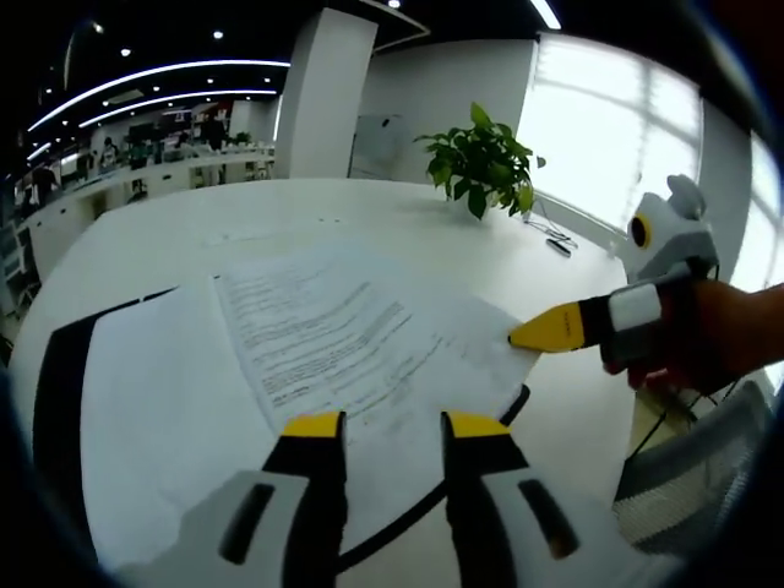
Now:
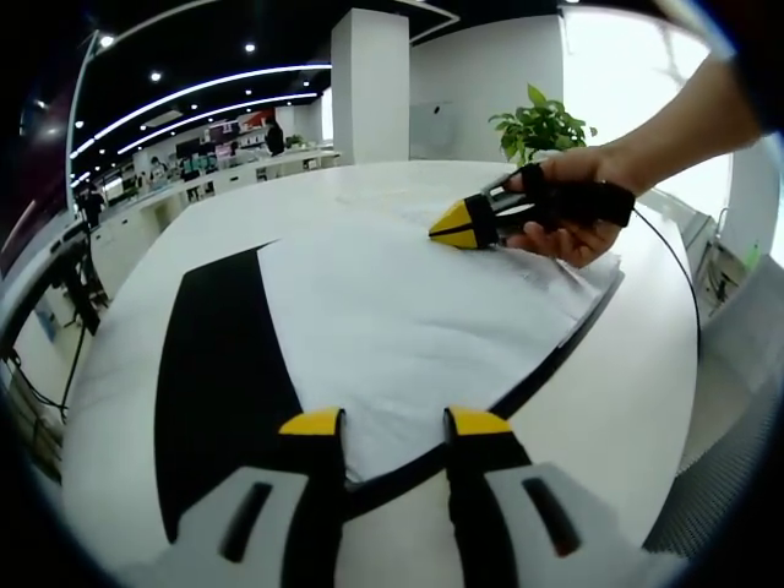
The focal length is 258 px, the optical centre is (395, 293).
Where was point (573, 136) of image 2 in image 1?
[515, 166]
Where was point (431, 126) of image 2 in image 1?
[377, 139]
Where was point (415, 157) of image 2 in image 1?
[357, 170]
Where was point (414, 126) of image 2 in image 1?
[360, 138]
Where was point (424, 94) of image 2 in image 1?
[376, 106]
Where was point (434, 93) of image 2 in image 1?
[386, 106]
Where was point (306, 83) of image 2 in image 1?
[267, 80]
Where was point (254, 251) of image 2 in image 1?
[94, 319]
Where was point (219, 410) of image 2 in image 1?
out of view
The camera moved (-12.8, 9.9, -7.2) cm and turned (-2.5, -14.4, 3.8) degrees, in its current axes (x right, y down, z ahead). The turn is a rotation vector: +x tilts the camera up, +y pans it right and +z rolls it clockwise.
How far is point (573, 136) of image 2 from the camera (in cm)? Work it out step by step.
In image 1: (515, 166)
Lens distortion: too large to triangulate
Depth ≈ 61.0 cm
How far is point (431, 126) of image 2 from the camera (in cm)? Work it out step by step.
In image 1: (377, 139)
Lens distortion: too large to triangulate
Depth ≈ 301.5 cm
